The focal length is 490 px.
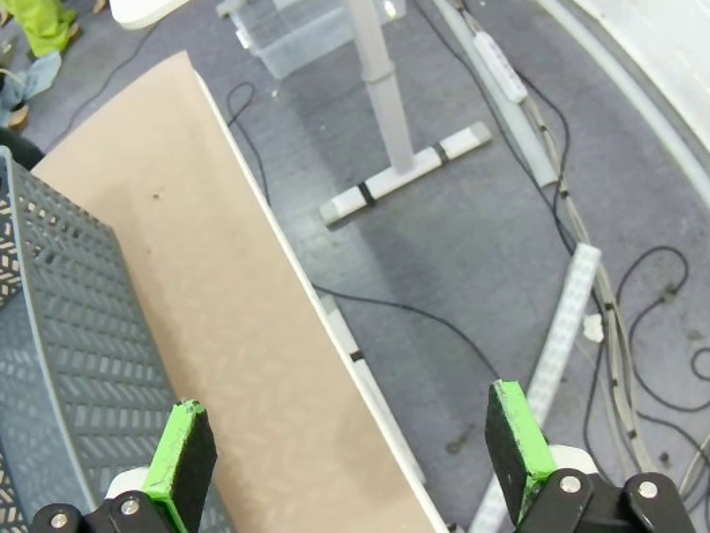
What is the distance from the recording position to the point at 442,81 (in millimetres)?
1365

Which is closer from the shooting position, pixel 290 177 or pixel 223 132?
pixel 223 132

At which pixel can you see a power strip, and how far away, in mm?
(493, 58), 1291 mm

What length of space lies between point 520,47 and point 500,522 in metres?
1.319

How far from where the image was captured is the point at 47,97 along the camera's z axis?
1794 millimetres

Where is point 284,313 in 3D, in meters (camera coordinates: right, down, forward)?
(-0.045, 0.030, 0.310)

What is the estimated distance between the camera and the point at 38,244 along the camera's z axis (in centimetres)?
24.3

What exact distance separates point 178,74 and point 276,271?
8.61 inches

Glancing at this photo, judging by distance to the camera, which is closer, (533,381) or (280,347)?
(280,347)

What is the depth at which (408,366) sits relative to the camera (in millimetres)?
1170

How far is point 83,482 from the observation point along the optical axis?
176mm

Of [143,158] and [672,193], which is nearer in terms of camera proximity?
[143,158]

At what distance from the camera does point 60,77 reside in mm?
1812

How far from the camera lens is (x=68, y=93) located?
1758 millimetres

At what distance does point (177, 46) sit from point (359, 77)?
30.39 inches

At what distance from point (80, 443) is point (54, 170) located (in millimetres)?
323

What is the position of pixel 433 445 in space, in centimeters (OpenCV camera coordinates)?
(18.9, 42.7, 110.4)

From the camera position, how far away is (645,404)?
3.326 ft
